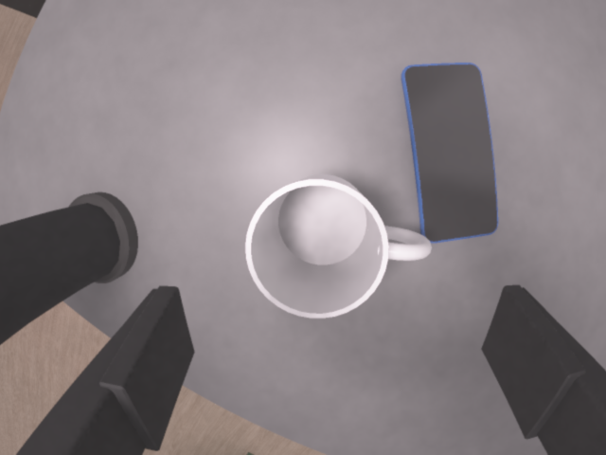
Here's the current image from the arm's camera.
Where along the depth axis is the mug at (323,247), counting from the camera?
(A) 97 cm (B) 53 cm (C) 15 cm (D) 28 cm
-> (D) 28 cm
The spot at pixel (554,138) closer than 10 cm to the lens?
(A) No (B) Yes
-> (A) No
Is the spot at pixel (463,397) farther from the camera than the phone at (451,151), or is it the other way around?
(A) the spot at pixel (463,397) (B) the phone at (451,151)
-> (A) the spot at pixel (463,397)
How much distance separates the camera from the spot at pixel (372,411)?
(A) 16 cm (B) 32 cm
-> (B) 32 cm
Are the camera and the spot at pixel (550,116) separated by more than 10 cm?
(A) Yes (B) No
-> (A) Yes
